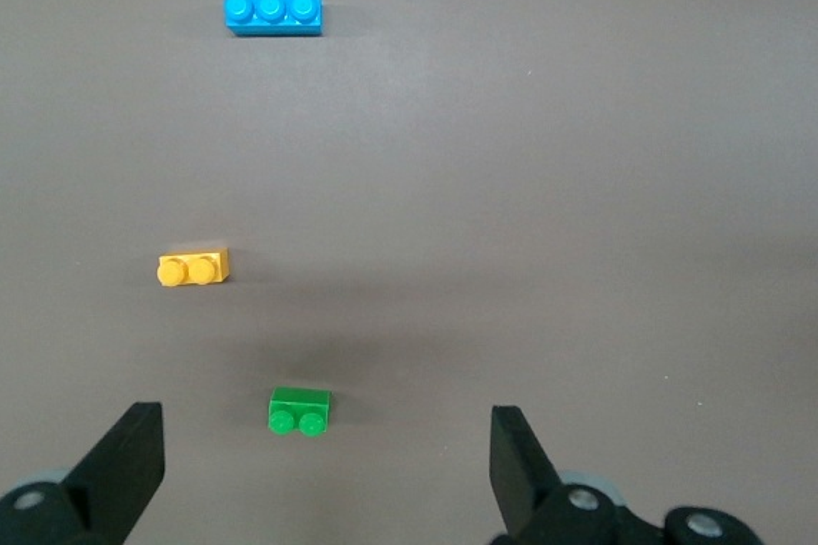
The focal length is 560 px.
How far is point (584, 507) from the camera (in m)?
0.11
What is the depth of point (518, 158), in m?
0.61
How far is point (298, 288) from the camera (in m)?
0.62
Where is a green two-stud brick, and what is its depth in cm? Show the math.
Location: (295, 408)
Edges: (269, 410), (327, 413)
Size in the image = √((327 - 269)² + (413 - 410)²) = 58 px
Real size ≈ 6.2 cm
Depth = focal length · real size / size in the image = 560 · 6.2 / 58 = 59.9 cm
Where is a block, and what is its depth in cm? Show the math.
Location: (272, 15)
Edges: (225, 13), (322, 13)
Size in the image = 322 - 225 = 97 px
Real size ≈ 9.5 cm
Depth = focal length · real size / size in the image = 560 · 9.5 / 97 = 54.8 cm
